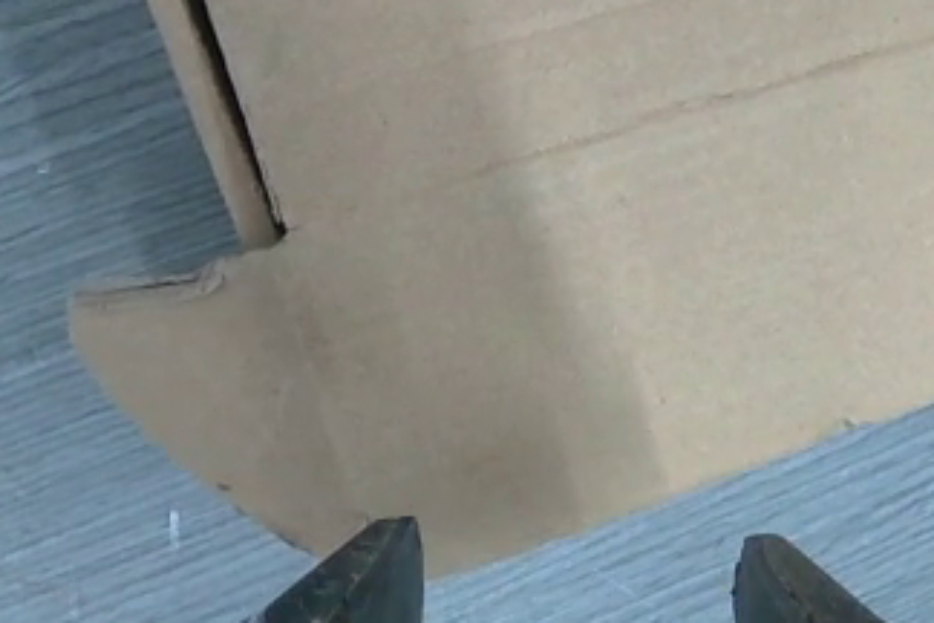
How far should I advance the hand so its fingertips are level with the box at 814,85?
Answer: 2.7 in
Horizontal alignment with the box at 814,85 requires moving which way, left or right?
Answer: right
